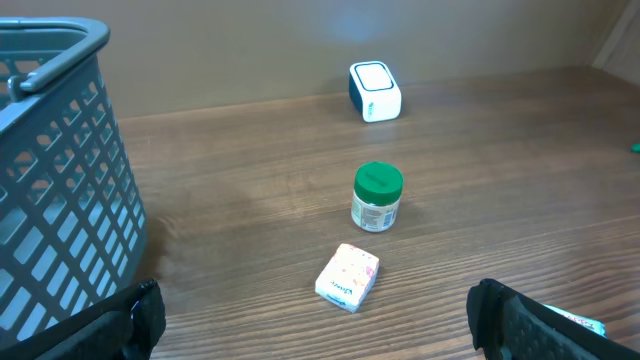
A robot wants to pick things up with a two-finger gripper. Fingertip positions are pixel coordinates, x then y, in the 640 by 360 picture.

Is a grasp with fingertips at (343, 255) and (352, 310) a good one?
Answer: No

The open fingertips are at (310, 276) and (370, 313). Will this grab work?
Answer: Yes

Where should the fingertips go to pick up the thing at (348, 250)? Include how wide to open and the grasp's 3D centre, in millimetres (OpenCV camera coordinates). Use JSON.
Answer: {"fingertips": [[321, 266], [376, 295]], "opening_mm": 80, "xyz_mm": [34, 127, 415]}

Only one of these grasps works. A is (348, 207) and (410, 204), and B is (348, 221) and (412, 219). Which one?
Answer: A

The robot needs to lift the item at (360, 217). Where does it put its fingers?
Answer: [[347, 188], [407, 198]]

